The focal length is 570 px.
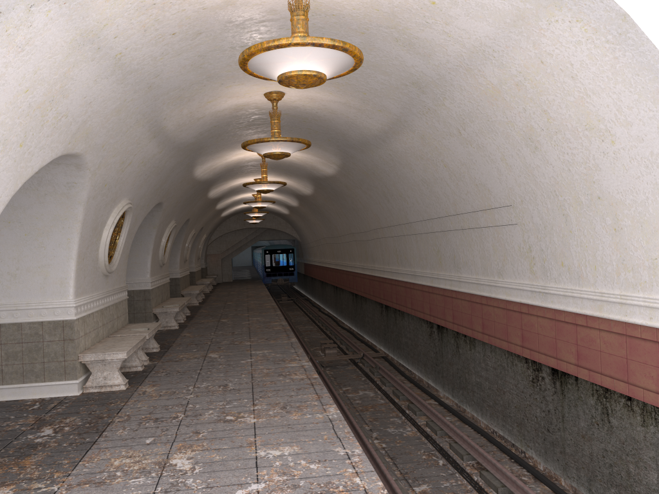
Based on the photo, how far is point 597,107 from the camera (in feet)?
15.2

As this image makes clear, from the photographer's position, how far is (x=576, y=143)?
203 inches

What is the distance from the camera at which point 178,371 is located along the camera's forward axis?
336 inches

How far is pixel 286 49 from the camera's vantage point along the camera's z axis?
4.22 metres

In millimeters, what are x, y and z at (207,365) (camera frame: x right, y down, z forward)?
(-1911, 1850, 8941)

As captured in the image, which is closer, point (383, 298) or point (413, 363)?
point (413, 363)

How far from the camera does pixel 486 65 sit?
538 centimetres

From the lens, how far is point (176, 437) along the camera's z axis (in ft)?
18.0

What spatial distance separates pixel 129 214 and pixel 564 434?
7.07 m

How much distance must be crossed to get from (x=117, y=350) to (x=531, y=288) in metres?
5.39

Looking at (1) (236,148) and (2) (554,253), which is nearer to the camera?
(2) (554,253)

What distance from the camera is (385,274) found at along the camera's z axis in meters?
14.0

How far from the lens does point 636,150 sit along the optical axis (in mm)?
4526

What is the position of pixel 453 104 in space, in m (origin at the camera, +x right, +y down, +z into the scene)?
(1.41, -1.62, 6.49)

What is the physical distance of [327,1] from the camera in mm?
5203

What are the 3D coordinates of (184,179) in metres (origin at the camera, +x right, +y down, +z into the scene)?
(-3.11, -1.44, 12.22)

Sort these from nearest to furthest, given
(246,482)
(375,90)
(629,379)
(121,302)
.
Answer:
(246,482) → (629,379) → (375,90) → (121,302)

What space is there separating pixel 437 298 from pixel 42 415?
6496 millimetres

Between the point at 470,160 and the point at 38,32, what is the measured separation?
510 centimetres

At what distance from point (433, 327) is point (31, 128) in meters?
8.00

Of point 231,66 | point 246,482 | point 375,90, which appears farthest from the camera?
point 375,90

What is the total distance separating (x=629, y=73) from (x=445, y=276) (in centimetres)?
593

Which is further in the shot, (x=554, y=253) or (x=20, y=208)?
(x=20, y=208)
